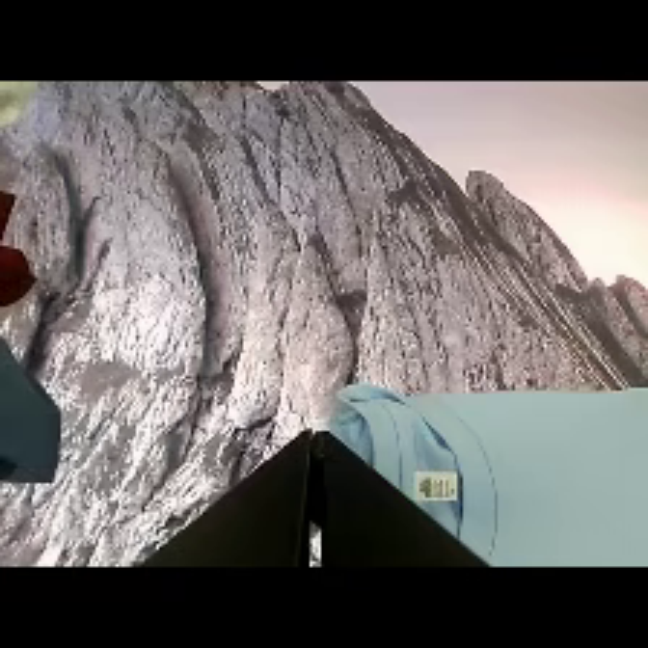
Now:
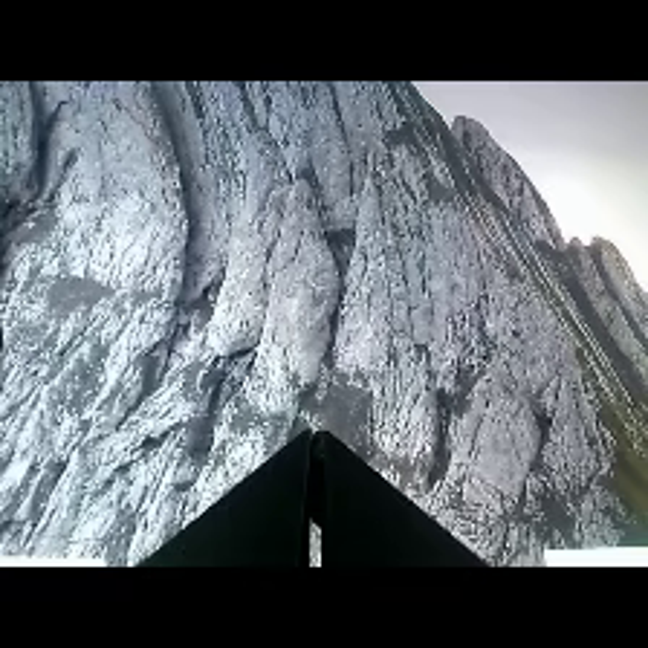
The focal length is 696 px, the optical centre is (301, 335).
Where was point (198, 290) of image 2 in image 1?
[219, 364]
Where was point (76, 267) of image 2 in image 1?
[106, 351]
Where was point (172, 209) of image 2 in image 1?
[189, 287]
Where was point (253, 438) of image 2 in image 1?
hidden
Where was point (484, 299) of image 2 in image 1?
[500, 349]
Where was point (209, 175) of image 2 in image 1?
[226, 251]
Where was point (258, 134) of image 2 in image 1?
[267, 207]
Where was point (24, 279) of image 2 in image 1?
[60, 367]
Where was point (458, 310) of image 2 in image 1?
[474, 363]
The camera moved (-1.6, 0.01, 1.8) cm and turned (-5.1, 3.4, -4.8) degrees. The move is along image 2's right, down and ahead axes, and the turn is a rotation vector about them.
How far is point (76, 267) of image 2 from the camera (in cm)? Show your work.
Same point in image 1: (106, 351)
Lens distortion: small
Without the rotation = (106, 351) rotated by (5.1, -3.4, 4.8) degrees = (62, 270)
Disparity in x = 62 - 76 = -14 px
Pixels from centre = 62 - 301 = -239 px
Depth = (focal length · move right - pixels from centre · move ahead) / disparity = (696 · (-1.6) - (-239) · 1.8) / (-14) = (-1113.6 - (-430.2)) / (-14) = -683.4 / (-14) = 48.8 cm
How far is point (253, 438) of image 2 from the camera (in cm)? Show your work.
Same point in image 1: hidden, so can't triangulate
Depth by eye ≈ 49.7 cm
